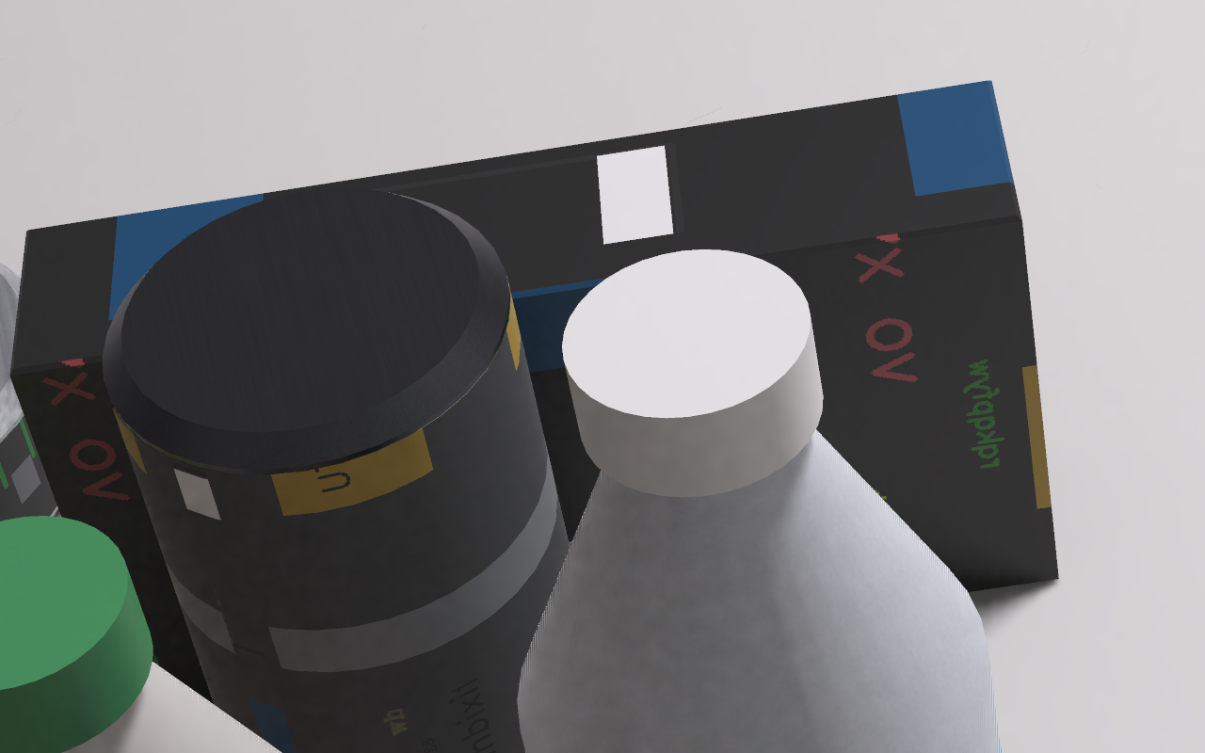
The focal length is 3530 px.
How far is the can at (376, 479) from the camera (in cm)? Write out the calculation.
True size ≈ 6.4 cm
Opposite edges: (155, 531), (544, 441)
Size in pixels = √((544 - 155)² + (531 - 441)²) = 399 px
Distance = focal length · true size / size in pixels = 3530 · 6.4 / 399 = 56.6 cm
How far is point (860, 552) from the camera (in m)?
0.436
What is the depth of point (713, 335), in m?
0.420
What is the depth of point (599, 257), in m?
0.607
